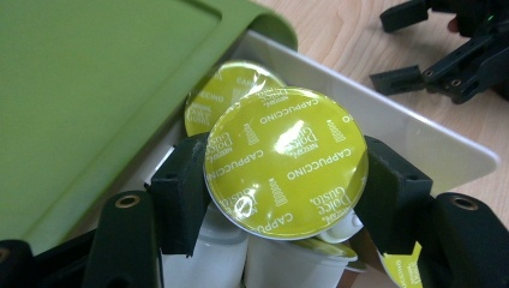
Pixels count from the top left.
Q: nearer the camera? the yellow-lidded coffee capsule at column 285, row 168 or the green lid at column 105, row 63
A: the yellow-lidded coffee capsule
Q: Can I get the width of the yellow-lidded coffee capsule at column 285, row 168?
A: approx. 4.8 cm
Q: What's the straight distance from the green lid at column 105, row 63 over to the yellow-lidded coffee capsule at column 285, row 168?
A: approx. 7.7 cm
